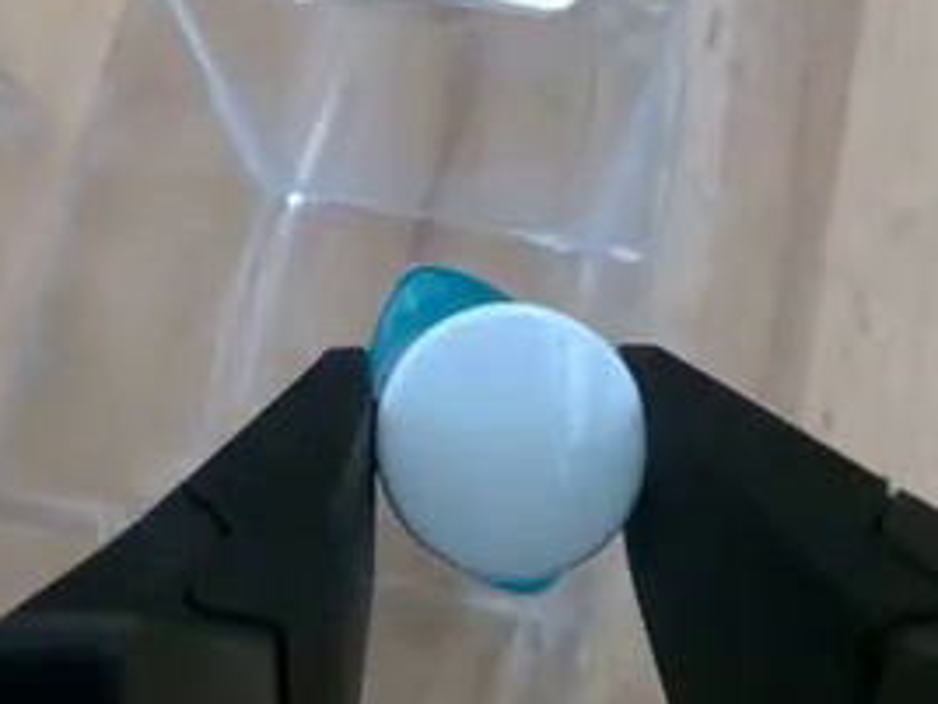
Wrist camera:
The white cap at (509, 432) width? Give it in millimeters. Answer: About 22 mm, judging by the image.
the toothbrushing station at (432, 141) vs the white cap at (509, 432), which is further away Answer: The more distant is the toothbrushing station.
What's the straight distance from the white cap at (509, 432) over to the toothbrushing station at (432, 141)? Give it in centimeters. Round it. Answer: approx 13 cm
